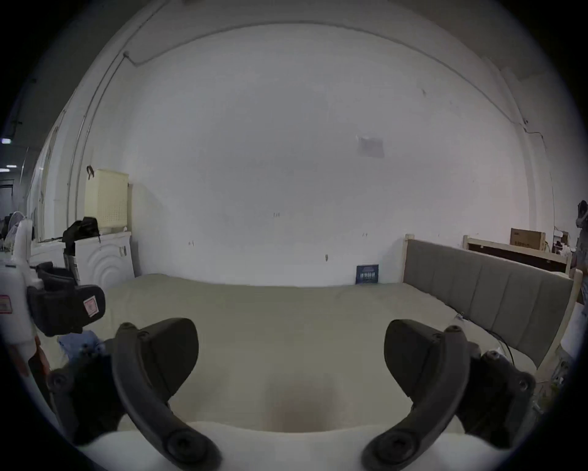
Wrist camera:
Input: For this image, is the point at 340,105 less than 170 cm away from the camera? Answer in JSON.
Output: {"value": true}
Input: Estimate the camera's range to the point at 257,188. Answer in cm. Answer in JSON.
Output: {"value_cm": 109.0}
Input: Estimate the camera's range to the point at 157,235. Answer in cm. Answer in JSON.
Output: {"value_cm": 110.8}
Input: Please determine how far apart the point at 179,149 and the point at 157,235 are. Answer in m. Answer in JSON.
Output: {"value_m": 0.689}
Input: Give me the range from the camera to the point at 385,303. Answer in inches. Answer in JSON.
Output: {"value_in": 30.5}
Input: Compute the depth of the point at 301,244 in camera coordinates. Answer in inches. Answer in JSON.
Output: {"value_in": 44.4}
